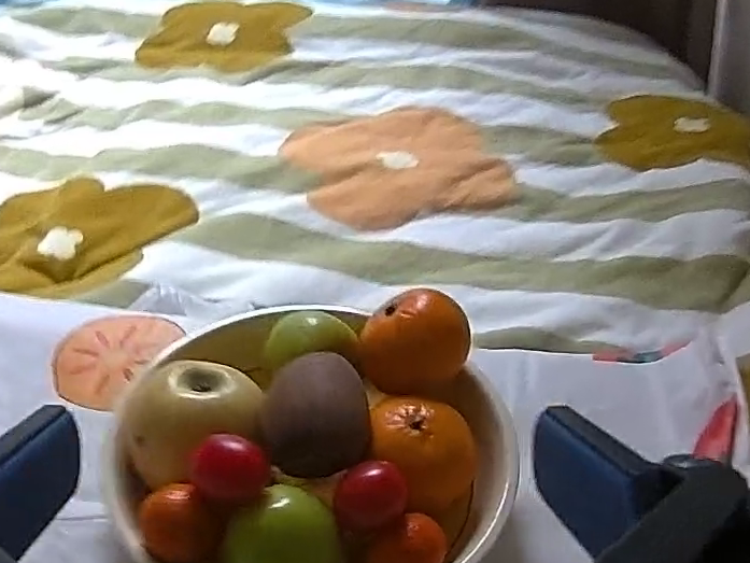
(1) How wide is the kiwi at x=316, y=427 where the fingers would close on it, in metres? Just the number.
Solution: 0.048
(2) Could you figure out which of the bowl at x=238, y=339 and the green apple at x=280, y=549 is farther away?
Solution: bowl
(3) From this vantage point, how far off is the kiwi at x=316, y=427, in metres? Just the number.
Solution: 0.342
